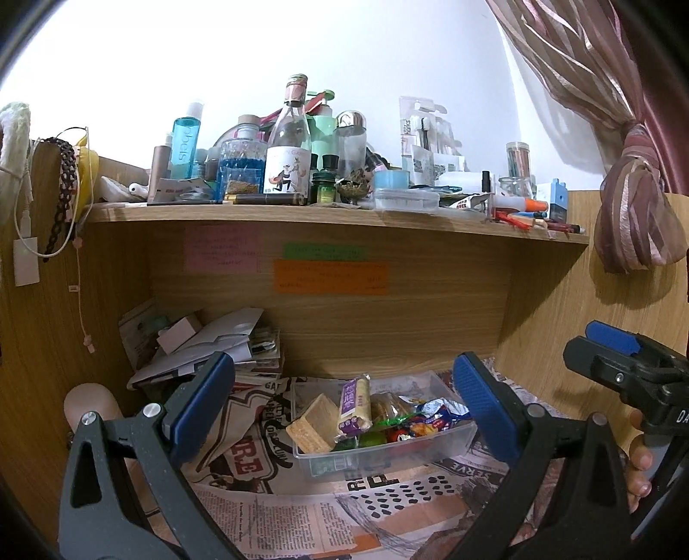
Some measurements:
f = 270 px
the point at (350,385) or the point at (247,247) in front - The point at (350,385).
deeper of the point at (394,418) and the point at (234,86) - The point at (234,86).
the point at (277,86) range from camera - 0.396 m.
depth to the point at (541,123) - 0.411 m.
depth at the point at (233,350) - 0.324 m.
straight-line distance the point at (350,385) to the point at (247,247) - 0.289 m.
